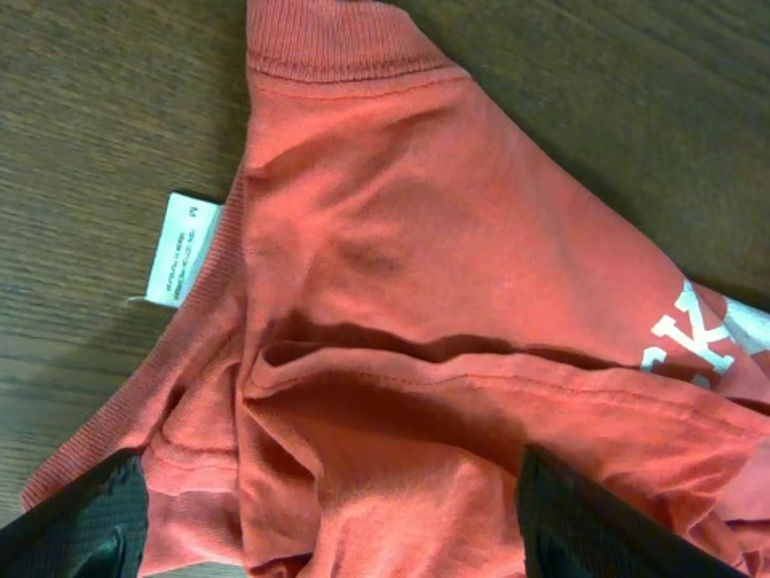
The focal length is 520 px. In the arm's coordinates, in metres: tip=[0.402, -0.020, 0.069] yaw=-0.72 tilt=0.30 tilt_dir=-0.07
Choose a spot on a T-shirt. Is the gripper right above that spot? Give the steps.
T-shirt: pixel (435, 318)
Spot straight below the gripper: (283, 351)
Gap right in the image ≈ 0.049 m
Gap up in the image ≈ 0.005 m
Image right, in the arm's axes = (cos(yaw), sin(yaw)) = (cos(-0.72), sin(-0.72)) = (0.752, -0.659)
Image up, in the arm's axes = (-sin(yaw), cos(yaw)) = (0.659, 0.752)
Move = gap right · image right + gap up · image up = 0.049 · (0.752, -0.659) + 0.005 · (0.659, 0.752) = (0.040, -0.029) m
New position = tip + move = (0.402, -0.020) + (0.040, -0.029) = (0.442, -0.049) m
Length of the move = √(0.040² + (-0.029)²) = 0.049 m
Lined up (within 0.02 m)? 0.049 ≥ 0.02, so no
